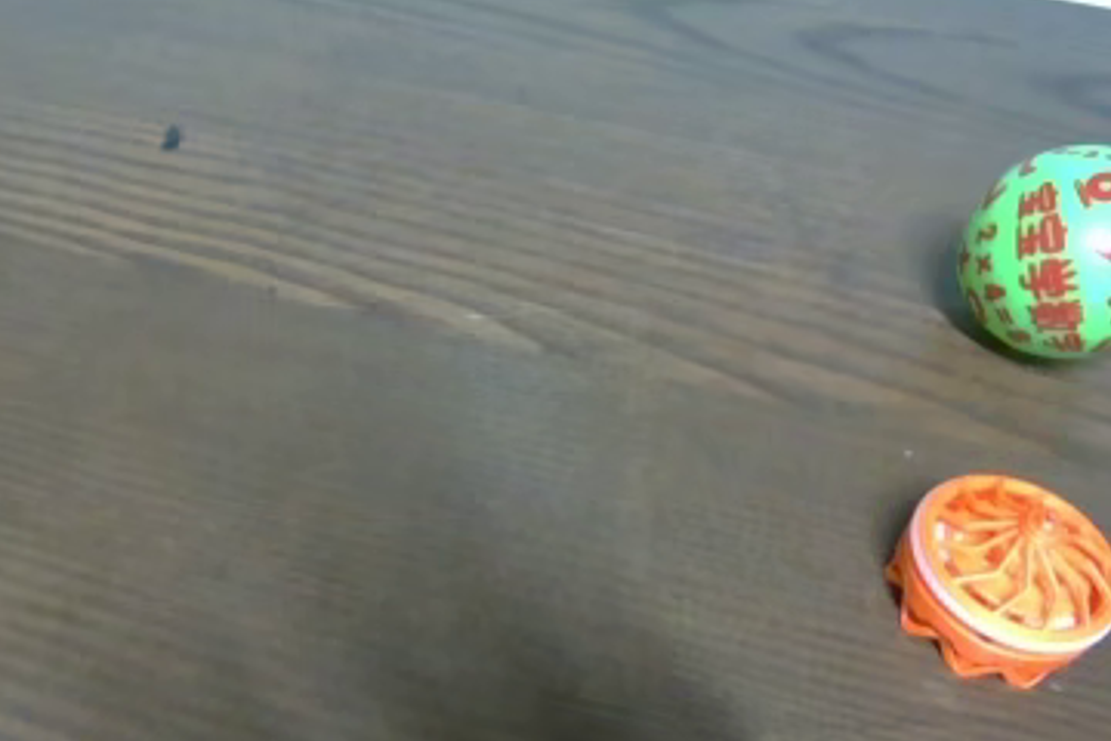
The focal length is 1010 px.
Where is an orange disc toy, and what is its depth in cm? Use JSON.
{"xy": [1007, 575], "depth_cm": 24.2}
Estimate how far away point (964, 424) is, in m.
0.310
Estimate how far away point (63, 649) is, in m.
0.234
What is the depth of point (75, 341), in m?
0.301
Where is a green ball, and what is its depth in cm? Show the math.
Position in the image: (1075, 260)
Edge pixels: (1045, 156), (1109, 347)
Size in the image = √((1109 - 1045)² + (347 - 156)²) = 201 px
Actual size ≈ 6.1 cm
Depth = focal length · actual size / size in the image = 1010 · 6.1 / 201 = 30.7 cm
